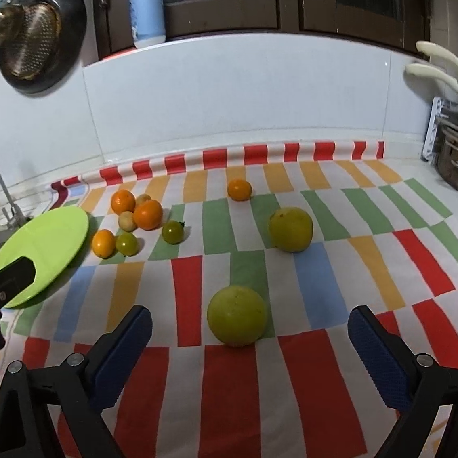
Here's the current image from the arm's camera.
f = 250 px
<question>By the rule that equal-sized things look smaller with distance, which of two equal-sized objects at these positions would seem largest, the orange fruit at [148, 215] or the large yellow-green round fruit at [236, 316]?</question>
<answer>the large yellow-green round fruit</answer>
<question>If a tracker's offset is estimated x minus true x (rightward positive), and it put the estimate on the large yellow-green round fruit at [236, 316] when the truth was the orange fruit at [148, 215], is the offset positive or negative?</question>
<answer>positive</answer>
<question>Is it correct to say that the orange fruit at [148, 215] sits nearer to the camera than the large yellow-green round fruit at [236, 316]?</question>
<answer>no</answer>
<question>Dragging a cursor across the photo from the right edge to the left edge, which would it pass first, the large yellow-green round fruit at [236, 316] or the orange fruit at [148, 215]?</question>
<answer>the large yellow-green round fruit</answer>
